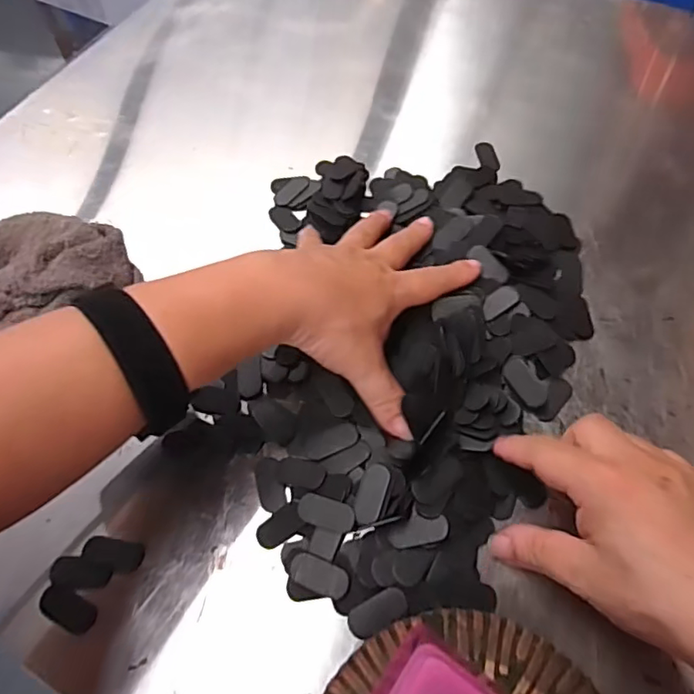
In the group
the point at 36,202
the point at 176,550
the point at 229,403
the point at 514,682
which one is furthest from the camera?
the point at 36,202

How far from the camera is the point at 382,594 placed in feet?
0.998

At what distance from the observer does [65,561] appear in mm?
332

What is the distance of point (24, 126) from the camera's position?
20.84 inches

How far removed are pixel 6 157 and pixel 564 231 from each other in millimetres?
482

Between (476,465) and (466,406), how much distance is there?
36mm

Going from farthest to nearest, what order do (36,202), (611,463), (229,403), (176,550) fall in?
1. (36,202)
2. (229,403)
3. (176,550)
4. (611,463)

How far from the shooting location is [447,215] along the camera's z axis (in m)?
0.417

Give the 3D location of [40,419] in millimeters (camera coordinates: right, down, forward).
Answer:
(-119, 28, 229)

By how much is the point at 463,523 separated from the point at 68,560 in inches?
8.79

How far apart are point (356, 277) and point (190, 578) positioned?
19.3cm

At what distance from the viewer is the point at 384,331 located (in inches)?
13.56

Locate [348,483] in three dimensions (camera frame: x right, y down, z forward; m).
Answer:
(0.001, 0.080, 0.337)

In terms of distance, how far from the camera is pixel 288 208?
45.5cm

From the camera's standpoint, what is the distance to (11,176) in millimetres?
498

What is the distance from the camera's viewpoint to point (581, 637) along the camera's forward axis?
11.95 inches

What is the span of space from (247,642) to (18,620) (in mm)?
184

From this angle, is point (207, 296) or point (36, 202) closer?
point (207, 296)

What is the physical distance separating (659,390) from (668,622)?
0.165 m

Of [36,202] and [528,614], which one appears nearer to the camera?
[528,614]

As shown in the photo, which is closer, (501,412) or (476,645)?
(476,645)

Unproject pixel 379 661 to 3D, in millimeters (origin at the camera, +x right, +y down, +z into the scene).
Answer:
(15, 141, 261)

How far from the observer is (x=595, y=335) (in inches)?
15.22
